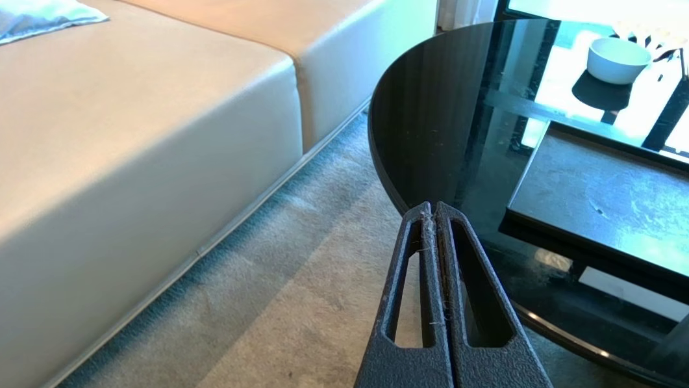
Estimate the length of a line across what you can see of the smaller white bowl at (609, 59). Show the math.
Real size ≈ 10.4 cm
Opposite edges: (588, 54), (644, 68)
Size in pixels = √((644 - 588)² + (68 - 54)²) = 58 px
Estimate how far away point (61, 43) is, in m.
0.818
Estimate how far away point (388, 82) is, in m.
0.768
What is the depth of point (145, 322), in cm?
91.0
